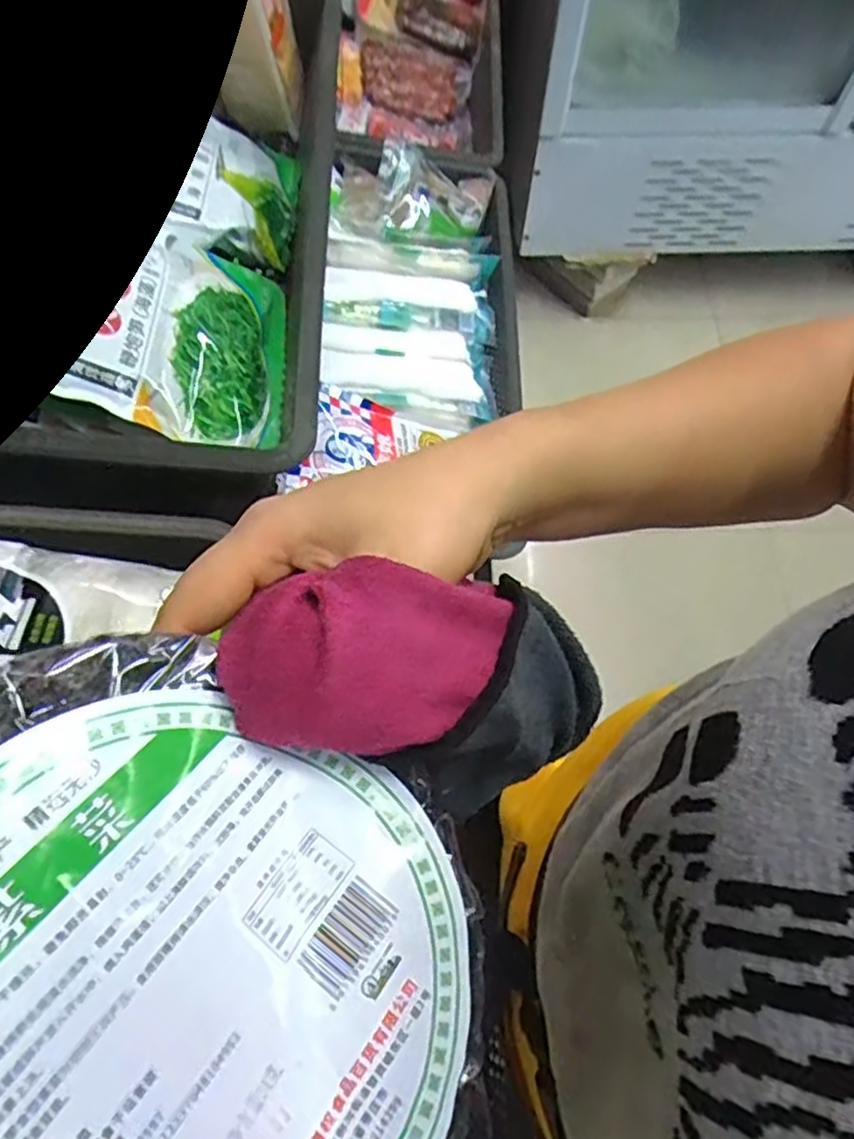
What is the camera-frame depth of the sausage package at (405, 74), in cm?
105.6
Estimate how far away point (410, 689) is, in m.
0.204
